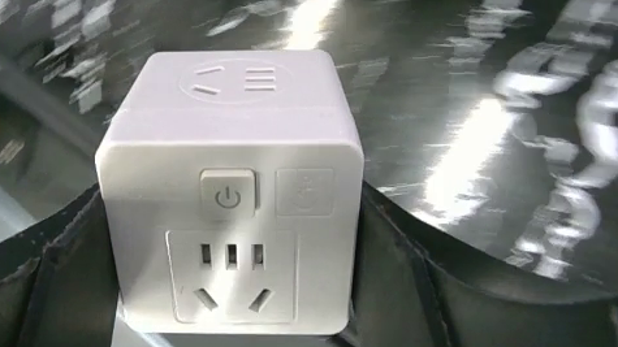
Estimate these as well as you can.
Query: Can the hand, opened 0.03 m, get around the white charger at column 230, row 152?
1. Yes
2. No
Result: 2. No
